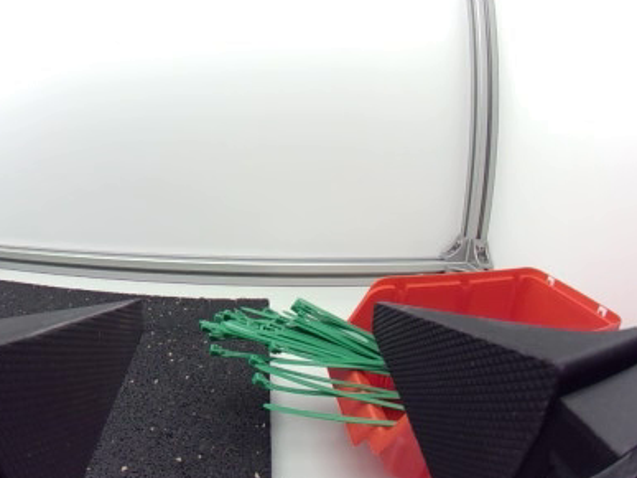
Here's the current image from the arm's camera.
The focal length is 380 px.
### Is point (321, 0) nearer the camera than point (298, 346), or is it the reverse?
Point (298, 346) is nearer the lens.

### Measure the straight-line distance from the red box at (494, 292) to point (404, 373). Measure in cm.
Roughly 30.6 centimetres in a straight line.

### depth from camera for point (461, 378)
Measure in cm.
6.6 centimetres or so.

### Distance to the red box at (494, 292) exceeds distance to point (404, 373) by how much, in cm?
Around 26.1 centimetres deeper.

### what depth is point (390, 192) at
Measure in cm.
64.2 centimetres.

